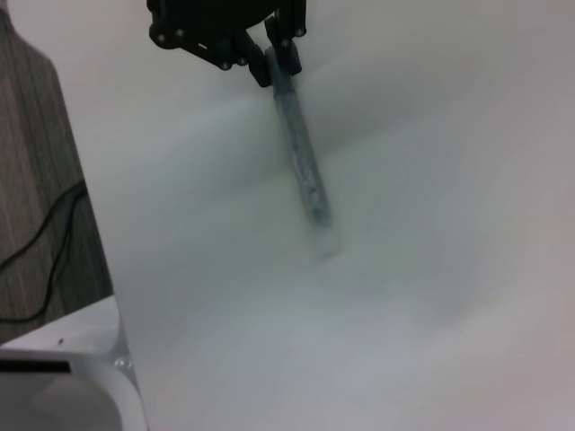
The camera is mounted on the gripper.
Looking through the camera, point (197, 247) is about 329 millimetres away.
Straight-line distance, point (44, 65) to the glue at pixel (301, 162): 1445 millimetres.
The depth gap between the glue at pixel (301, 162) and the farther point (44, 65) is 1206 millimetres.
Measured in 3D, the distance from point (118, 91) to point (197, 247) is 127 millimetres.
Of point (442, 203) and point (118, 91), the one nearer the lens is point (442, 203).
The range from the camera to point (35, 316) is 1329 millimetres.
